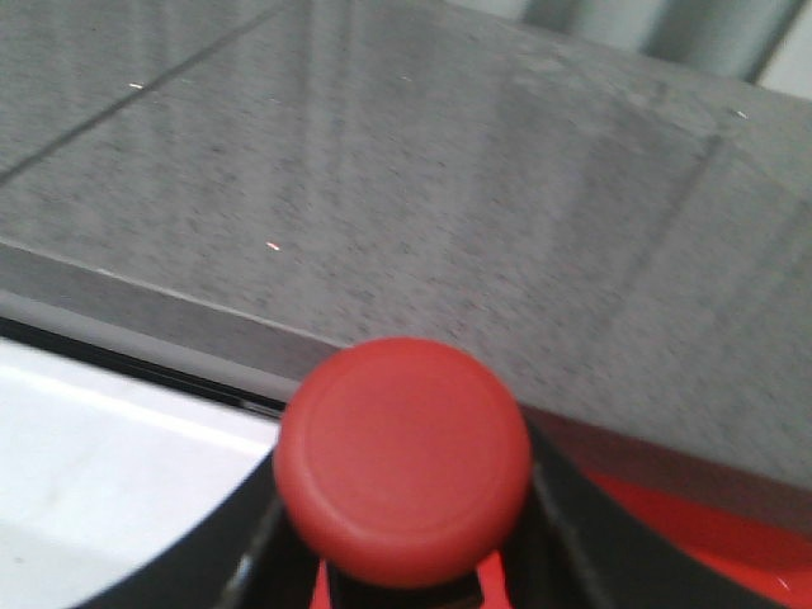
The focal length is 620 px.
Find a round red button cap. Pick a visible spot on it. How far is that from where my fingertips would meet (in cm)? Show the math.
Where the fingertips would meet: pixel (418, 461), depth ≈ 11.7 cm
Round red button cap: pixel (401, 457), depth ≈ 8.1 cm
Forward = object depth - fingertip depth = 8.1 - 11.7 = -3.6 cm
Right of the fingertips ≈ -0.3 cm
Down from the fingertips ≈ -1.0 cm
Straight-line distance = sqrt(forward^2 + right^2 + down^2) = sqrt((-3.6)^2 + (-0.3)^2 + (-1.0)^2) = 3.7 cm
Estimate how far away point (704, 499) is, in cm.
33.8
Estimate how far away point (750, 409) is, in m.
0.351
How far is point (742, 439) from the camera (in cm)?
33.2
